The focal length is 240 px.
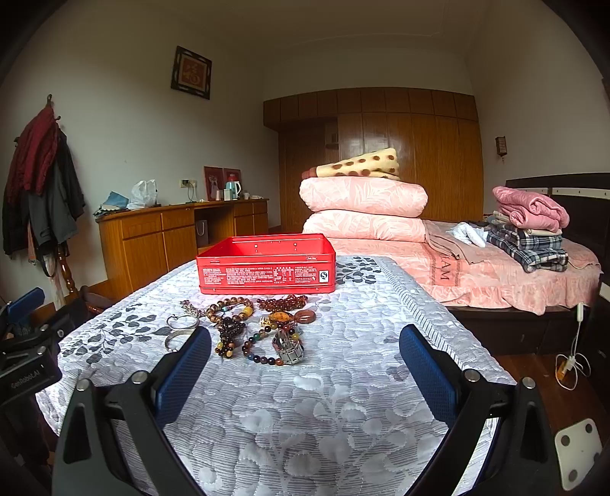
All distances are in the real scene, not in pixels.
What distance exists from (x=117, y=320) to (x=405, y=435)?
0.401 meters

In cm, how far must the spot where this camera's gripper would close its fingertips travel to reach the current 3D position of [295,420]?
8.6

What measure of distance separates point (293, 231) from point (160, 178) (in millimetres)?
2847

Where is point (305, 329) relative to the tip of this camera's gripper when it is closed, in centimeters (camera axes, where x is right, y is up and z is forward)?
(0.0, -5.1, 16.1)

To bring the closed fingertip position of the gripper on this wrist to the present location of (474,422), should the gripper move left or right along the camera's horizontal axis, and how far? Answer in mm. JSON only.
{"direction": "right", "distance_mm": 46}

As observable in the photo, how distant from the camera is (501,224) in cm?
92.6

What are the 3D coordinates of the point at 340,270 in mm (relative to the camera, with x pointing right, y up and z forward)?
(78, -23, 519)

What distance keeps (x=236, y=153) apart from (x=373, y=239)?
283.4 cm

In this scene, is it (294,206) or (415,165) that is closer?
(415,165)

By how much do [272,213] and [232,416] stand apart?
427.5 cm

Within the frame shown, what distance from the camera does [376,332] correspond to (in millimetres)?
271

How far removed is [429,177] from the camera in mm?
3048

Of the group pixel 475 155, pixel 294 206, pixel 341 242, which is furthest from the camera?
pixel 294 206

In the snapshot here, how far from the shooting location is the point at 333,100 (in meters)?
3.208

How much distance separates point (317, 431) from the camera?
13.6 centimetres

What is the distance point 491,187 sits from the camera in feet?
7.995

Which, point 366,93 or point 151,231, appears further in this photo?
point 366,93

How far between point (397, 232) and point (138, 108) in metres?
2.513

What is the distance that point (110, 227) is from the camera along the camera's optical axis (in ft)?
4.241

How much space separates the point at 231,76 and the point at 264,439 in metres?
4.042

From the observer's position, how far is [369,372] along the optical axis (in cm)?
20.0

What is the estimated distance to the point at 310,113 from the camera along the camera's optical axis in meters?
3.393

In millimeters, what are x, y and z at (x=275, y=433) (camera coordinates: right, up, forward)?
(-21, -124, 134)

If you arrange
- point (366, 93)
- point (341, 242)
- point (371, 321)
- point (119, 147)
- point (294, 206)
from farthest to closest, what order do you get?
point (294, 206) > point (366, 93) > point (119, 147) > point (341, 242) > point (371, 321)

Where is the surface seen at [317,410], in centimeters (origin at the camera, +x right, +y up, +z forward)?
(1.0, -11.8, 15.7)

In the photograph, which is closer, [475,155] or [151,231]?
[151,231]

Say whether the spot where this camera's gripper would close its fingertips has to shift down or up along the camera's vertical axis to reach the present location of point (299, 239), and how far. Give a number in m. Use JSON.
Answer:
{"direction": "up", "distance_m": 0.090}
